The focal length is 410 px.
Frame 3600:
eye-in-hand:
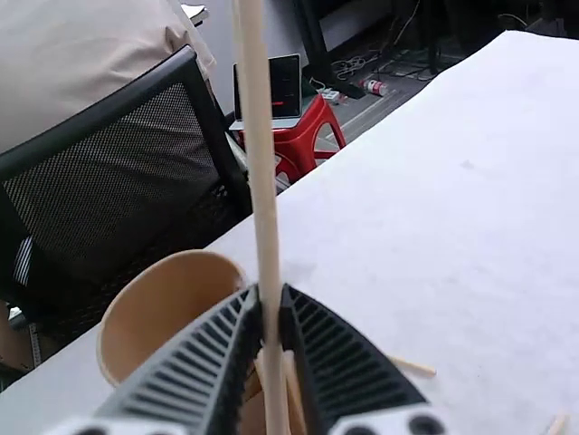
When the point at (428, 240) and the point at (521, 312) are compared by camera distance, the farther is the point at (428, 240).
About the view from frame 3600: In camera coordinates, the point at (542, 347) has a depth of 285 millimeters.
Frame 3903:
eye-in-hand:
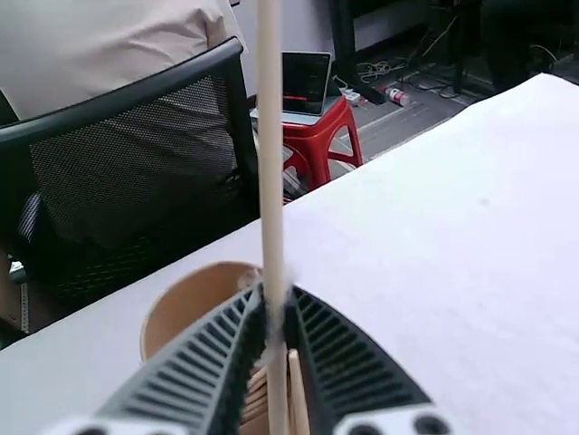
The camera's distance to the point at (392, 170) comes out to 476 millimeters.
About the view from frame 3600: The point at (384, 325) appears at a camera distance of 323 millimeters.
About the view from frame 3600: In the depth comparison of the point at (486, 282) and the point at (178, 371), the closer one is the point at (178, 371).
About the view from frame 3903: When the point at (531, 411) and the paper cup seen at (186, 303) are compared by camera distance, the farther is the point at (531, 411).
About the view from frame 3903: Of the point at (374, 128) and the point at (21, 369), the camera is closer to the point at (21, 369).
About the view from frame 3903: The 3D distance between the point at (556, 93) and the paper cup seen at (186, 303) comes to 535 millimeters.
